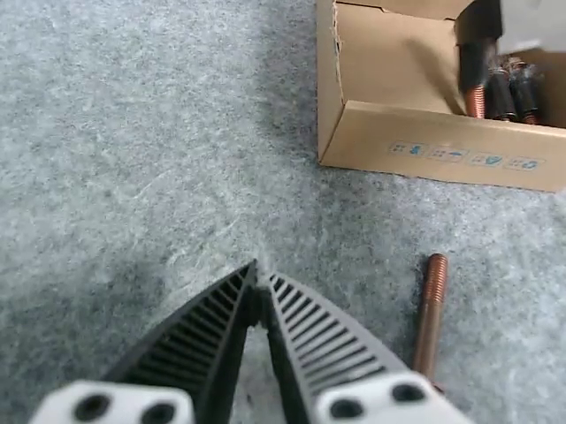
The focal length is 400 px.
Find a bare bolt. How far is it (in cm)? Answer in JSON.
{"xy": [430, 309], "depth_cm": 19.1}
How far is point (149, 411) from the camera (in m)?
0.071
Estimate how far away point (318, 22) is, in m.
0.274
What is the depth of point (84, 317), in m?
0.172
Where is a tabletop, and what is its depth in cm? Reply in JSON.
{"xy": [133, 132], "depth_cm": 22.2}
